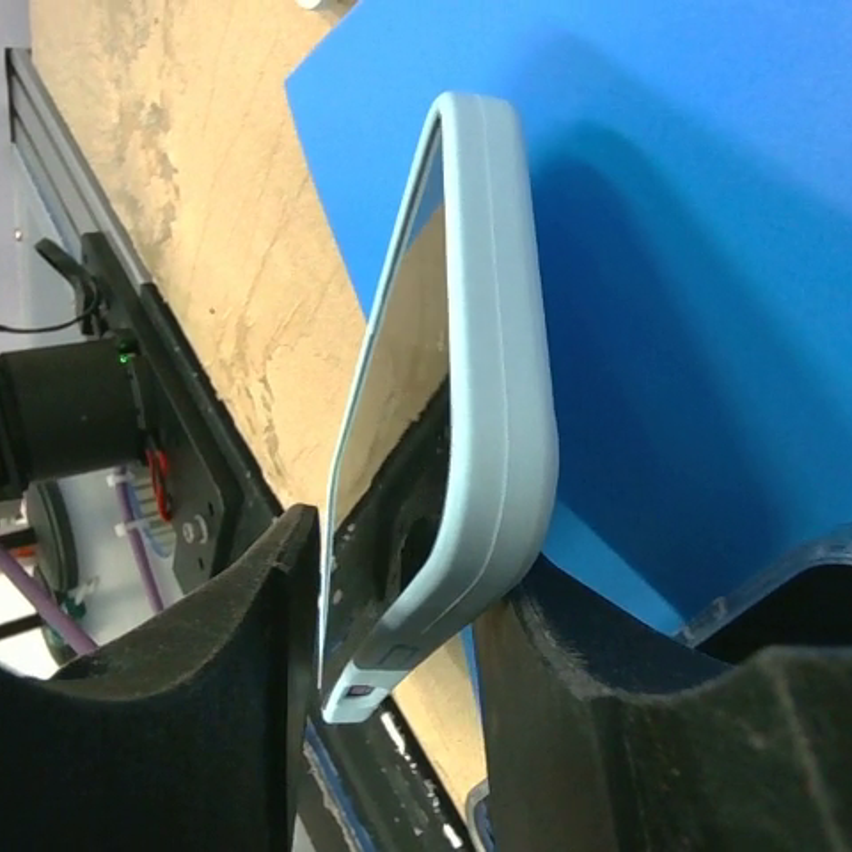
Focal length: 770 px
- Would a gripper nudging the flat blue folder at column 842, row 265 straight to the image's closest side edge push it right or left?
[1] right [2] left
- [1] right
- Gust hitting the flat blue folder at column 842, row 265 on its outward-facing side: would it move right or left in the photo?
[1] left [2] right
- [1] left
